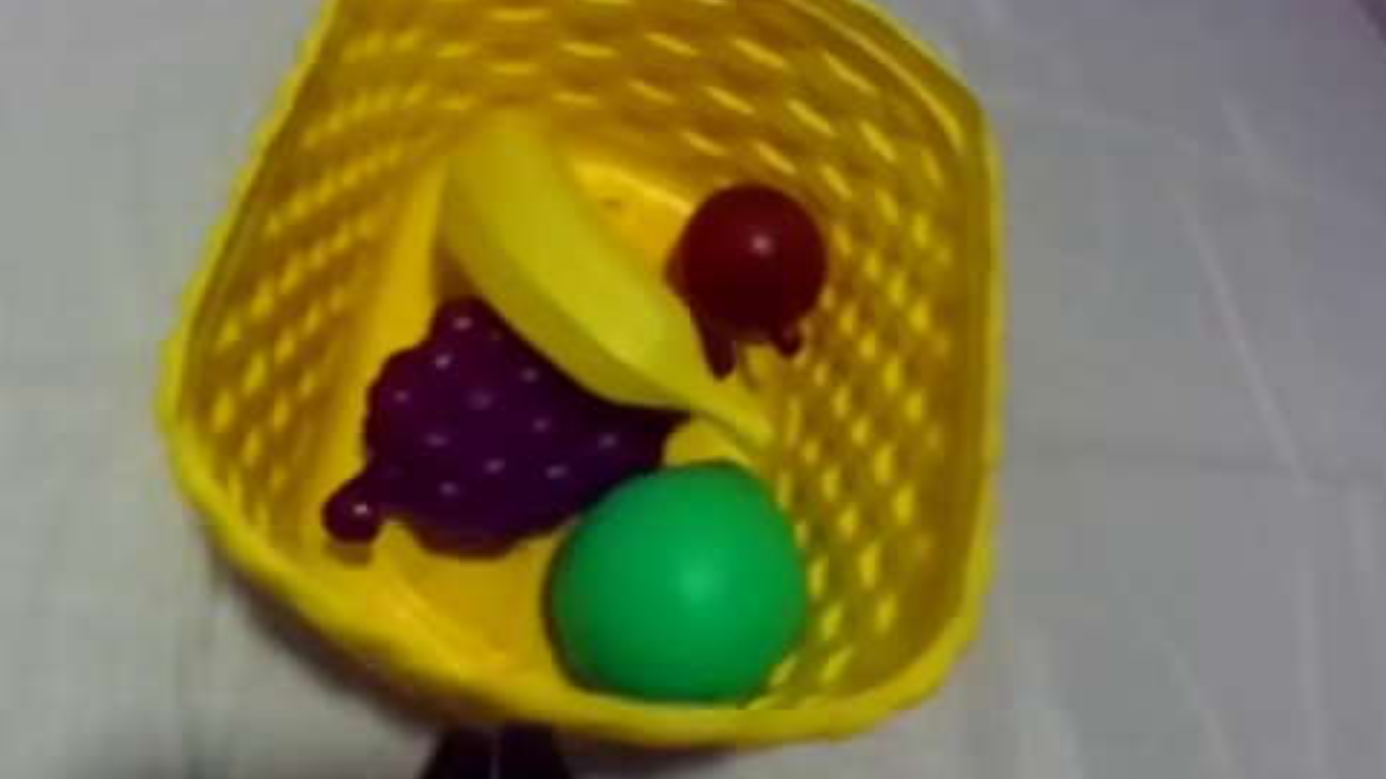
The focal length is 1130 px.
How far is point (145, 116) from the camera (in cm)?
33.9
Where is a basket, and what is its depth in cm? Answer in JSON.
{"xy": [275, 347], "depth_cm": 26.0}
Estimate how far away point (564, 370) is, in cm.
28.5
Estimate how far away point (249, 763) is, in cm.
28.4
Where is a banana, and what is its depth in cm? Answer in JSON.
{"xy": [561, 258], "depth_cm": 26.2}
